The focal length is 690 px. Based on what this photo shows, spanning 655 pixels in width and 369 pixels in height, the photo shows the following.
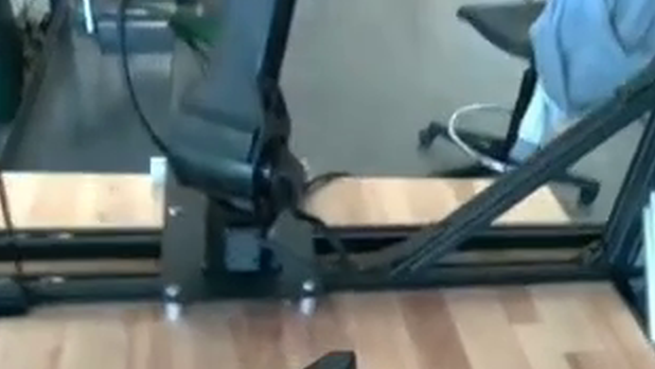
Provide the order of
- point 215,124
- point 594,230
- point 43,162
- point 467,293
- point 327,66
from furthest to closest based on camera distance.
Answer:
1. point 327,66
2. point 43,162
3. point 594,230
4. point 467,293
5. point 215,124

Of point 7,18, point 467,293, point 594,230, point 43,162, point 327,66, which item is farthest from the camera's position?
point 327,66

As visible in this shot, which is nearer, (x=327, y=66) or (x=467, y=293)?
(x=467, y=293)

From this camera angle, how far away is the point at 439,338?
0.573m

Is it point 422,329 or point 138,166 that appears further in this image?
point 138,166

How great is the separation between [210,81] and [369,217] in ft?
0.812

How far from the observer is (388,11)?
11.187ft

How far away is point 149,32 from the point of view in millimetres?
2621

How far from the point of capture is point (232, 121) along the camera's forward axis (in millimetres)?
526

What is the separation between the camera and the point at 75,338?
55.1 centimetres

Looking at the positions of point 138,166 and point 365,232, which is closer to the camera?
point 365,232

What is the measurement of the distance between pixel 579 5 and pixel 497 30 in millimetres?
345

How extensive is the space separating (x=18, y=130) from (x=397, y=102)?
1.226 metres

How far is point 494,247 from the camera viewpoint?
66.9 cm

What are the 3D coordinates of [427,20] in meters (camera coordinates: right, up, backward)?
(0.487, 0.783, -3.372)

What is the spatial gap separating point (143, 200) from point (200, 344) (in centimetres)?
19.7

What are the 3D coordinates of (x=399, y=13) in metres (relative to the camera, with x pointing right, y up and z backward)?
(0.358, 0.814, -3.408)

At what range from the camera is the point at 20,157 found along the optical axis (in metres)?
2.130

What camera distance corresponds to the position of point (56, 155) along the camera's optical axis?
2162 millimetres

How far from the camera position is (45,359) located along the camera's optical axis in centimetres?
53.1

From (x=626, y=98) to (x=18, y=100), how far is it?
2184mm

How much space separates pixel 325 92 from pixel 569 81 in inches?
38.81

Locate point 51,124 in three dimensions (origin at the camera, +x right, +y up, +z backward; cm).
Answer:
(-81.6, 17.2, -230.6)
